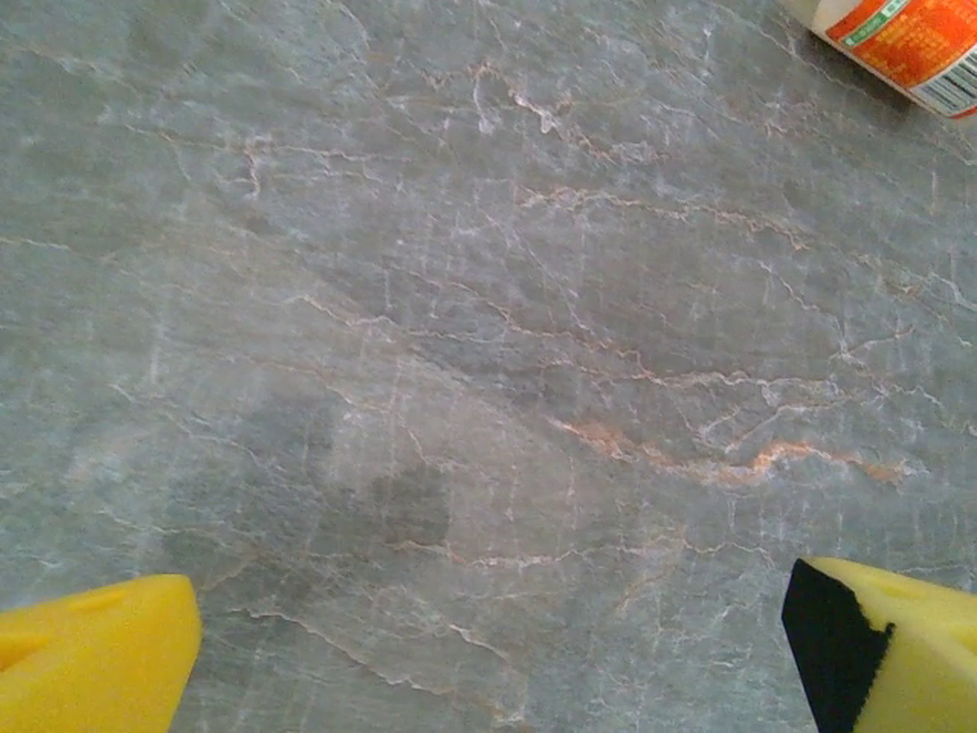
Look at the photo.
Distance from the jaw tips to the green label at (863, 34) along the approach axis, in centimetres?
22.1 centimetres
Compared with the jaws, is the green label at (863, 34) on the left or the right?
Right
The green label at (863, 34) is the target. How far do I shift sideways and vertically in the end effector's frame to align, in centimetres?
Right: 15.7 centimetres / up: 8.9 centimetres
